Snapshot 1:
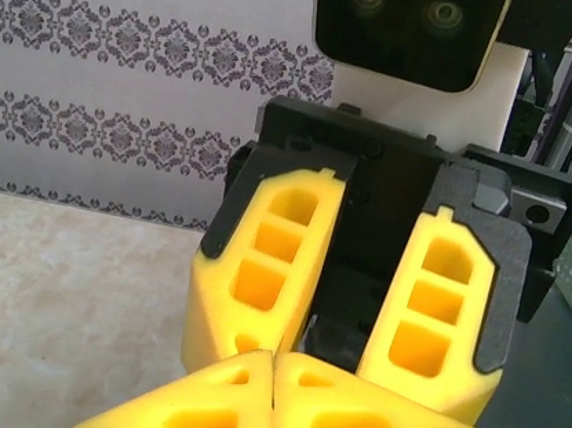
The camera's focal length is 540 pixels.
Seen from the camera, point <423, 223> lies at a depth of 0.129 meters.
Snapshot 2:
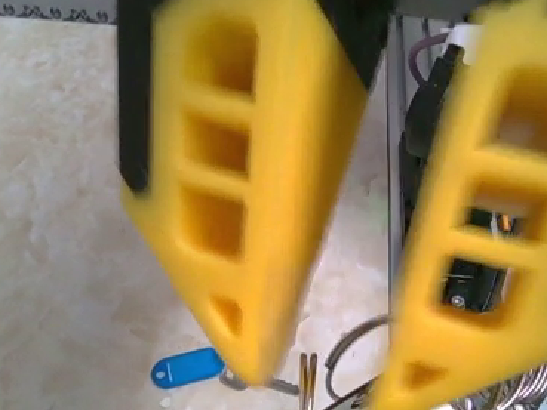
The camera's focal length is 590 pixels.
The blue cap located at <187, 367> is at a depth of 0.383 meters.
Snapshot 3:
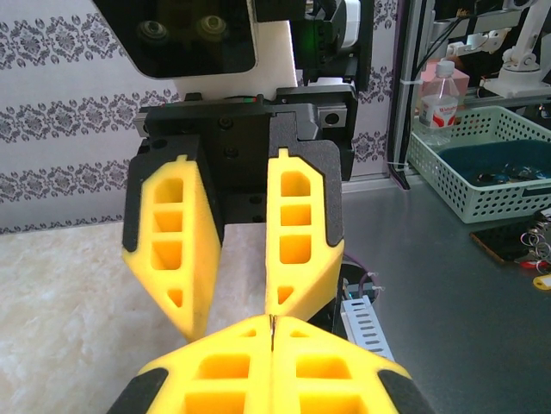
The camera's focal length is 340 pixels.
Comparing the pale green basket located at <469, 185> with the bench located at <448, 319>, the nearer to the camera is the bench.
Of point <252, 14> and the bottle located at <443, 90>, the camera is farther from the bottle located at <443, 90>.
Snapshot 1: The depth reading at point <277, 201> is 0.132 meters.
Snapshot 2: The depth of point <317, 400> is 0.370 meters.
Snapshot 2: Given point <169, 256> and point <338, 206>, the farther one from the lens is point <338, 206>.
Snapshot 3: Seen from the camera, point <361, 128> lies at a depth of 0.708 meters.
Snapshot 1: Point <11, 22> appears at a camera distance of 0.632 meters.
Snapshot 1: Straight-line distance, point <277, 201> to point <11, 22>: 0.642 meters.
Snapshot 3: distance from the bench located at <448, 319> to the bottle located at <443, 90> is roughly 0.452 meters
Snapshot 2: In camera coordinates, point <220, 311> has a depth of 0.090 meters.
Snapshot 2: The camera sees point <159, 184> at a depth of 0.086 meters.
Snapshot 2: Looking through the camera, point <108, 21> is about 0.743 meters away.
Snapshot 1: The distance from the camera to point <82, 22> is 0.628 meters.
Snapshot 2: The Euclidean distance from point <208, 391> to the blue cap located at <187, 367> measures 0.021 meters.
